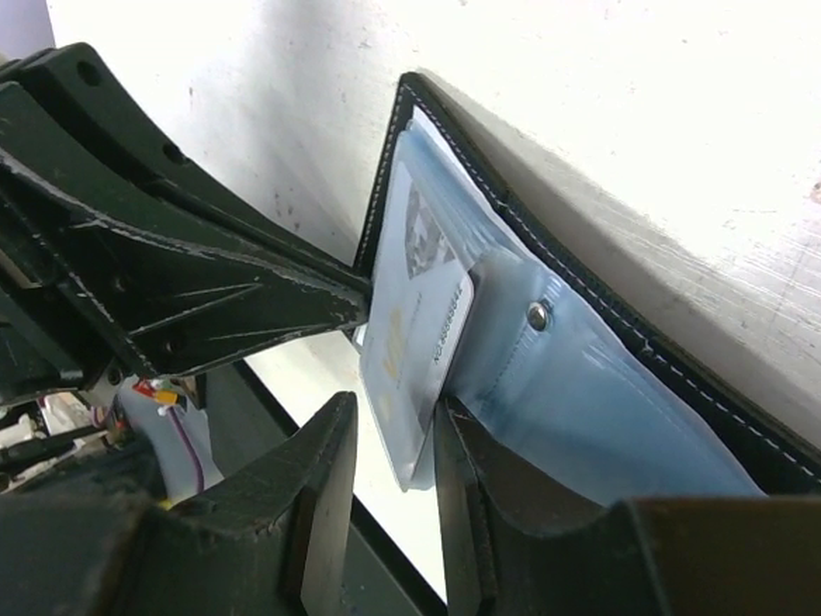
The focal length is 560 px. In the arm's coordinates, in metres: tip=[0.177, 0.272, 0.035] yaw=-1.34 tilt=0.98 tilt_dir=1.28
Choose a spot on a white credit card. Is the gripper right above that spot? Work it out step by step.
White credit card: at (422, 284)
Spot straight below the gripper: (424, 392)
Error right in the image ~ -0.006 m
Error up in the image ~ 0.029 m
Image right, in the arm's axes = (cos(yaw), sin(yaw)) = (cos(-1.34), sin(-1.34)) = (0.229, -0.973)
Image up, in the arm's axes = (-sin(yaw), cos(yaw)) = (0.973, 0.229)
Move = error right * image right + error up * image up = -0.006 * (0.229, -0.973) + 0.029 * (0.973, 0.229) = (0.027, 0.012) m
Goal = tip + move = (0.177, 0.272) + (0.027, 0.012) = (0.204, 0.284) m
Length of the move = sqrt(0.027**2 + 0.012**2) = 0.030 m
Lined up (within 0.02 m)? 0.030 >= 0.02, so no
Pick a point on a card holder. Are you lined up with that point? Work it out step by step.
Card holder: at (778, 457)
Spot straight below the gripper: (424, 392)
Error right in the image ~ 0.081 m
Error up in the image ~ 0.020 m, after correcting for the viewing angle (in raw pixels, the point is below the landing spot)
Image right, in the arm's axes = (cos(yaw), sin(yaw)) = (cos(-1.34), sin(-1.34)) = (0.229, -0.973)
Image up, in the arm's axes = (-sin(yaw), cos(yaw)) = (0.973, 0.229)
Move = error right * image right + error up * image up = 0.081 * (0.229, -0.973) + 0.020 * (0.973, 0.229) = (0.038, -0.074) m
Goal = tip + move = (0.177, 0.272) + (0.038, -0.074) = (0.215, 0.198) m
Length of the move = sqrt(0.038**2 + (-0.074)**2) = 0.083 m
Lined up (within 0.02 m)? 0.083 >= 0.02, so no
